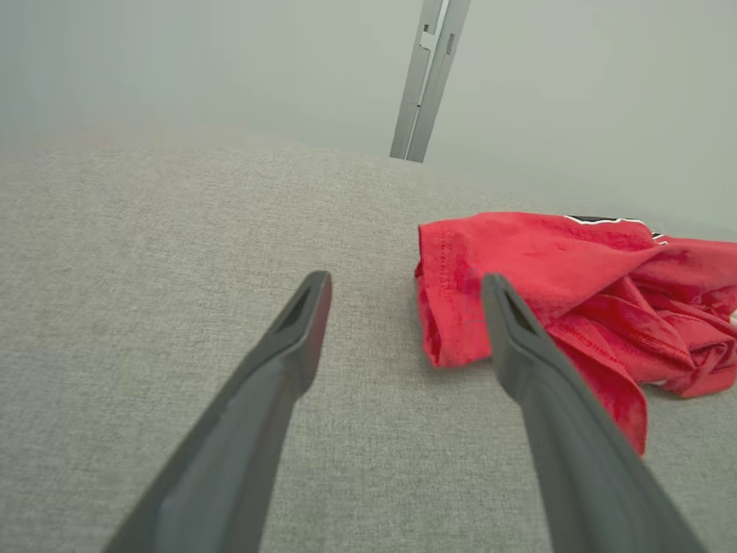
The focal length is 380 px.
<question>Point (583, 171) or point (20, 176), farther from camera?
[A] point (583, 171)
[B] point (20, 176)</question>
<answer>A</answer>
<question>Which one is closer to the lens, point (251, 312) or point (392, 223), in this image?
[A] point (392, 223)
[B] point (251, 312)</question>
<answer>B</answer>
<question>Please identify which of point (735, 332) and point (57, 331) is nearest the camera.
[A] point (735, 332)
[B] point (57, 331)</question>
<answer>B</answer>
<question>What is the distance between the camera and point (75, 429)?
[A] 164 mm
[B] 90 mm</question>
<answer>A</answer>
